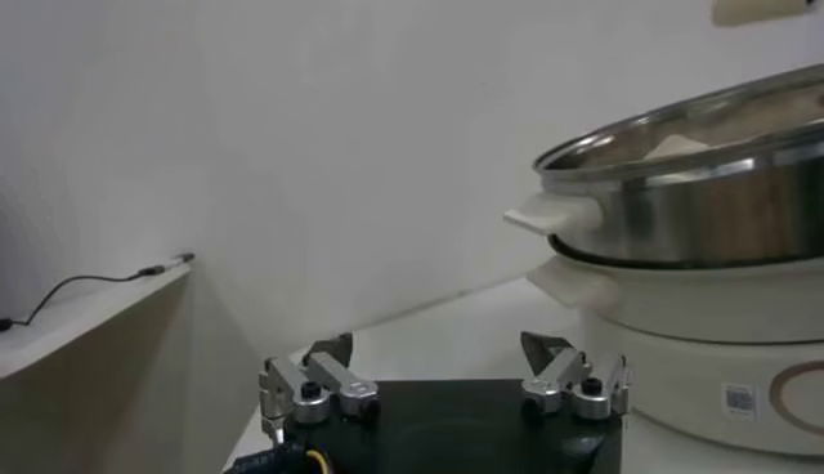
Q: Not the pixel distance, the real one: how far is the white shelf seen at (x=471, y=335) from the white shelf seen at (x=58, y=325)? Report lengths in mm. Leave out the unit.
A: 510
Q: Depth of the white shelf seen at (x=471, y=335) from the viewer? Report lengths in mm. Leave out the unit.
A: 588
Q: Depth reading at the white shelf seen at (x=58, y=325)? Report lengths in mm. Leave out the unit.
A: 495
